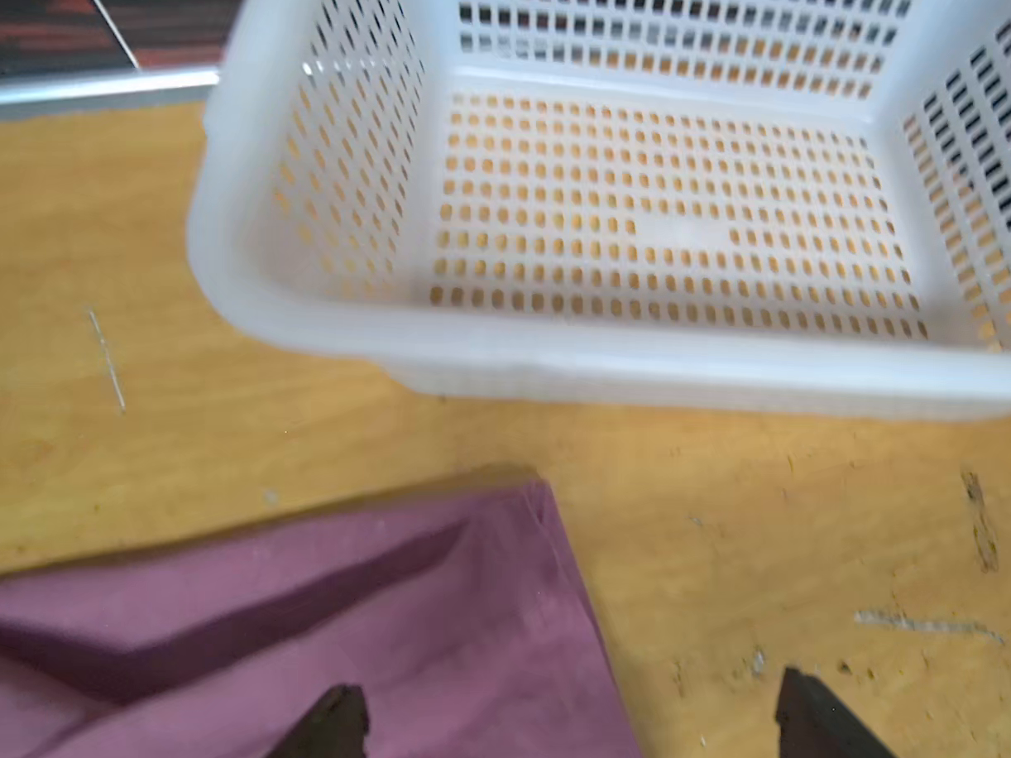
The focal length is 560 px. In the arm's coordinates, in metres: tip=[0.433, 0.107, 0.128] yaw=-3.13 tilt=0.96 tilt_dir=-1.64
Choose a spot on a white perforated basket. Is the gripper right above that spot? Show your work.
White perforated basket: pixel (745, 155)
Where the gripper would land: (517, 715)
Error right in the picture ≈ 0.121 m
Error up in the picture ≈ 0.271 m
Picture right, in the arm's axes = (cos(yaw), sin(yaw)) = (cos(-3.13), sin(-3.13)) = (-1.000, -0.012)
Picture up, in the arm's axes = (-sin(yaw), cos(yaw)) = (0.012, -1.000)
Move = error right · picture right + error up · picture up = 0.121 · (-1.000, -0.012) + 0.271 · (0.012, -1.000) = (-0.118, -0.272) m
New position = tip + move = (0.433, 0.107) + (-0.118, -0.272) = (0.315, -0.165) m
Distance to move = √((-0.118)² + (-0.272)²) = 0.296 m
Lined up (within 0.02 m)? 0.296 ≥ 0.02, so no
